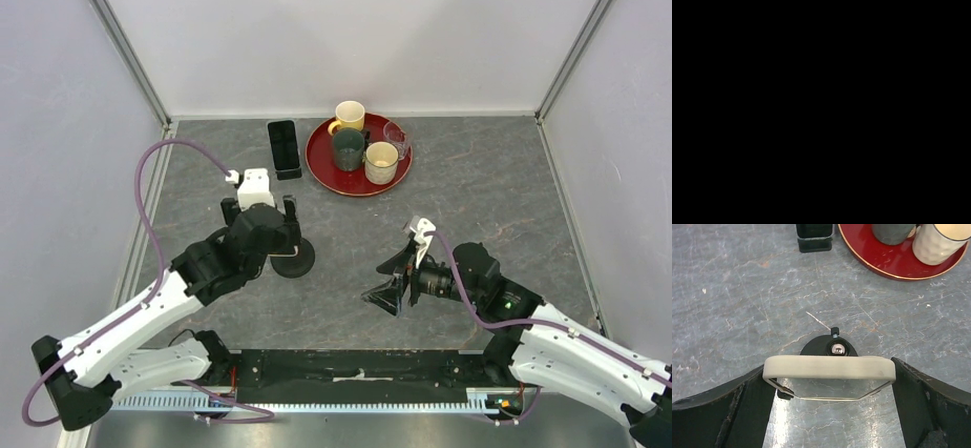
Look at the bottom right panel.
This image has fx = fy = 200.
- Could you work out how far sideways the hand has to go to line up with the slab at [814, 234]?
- Probably 4.0 cm left.
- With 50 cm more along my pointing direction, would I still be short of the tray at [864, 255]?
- Nope.
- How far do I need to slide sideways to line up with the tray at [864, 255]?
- My estimate is 6.2 cm right.
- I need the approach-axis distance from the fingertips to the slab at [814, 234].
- Around 31.9 cm forward.
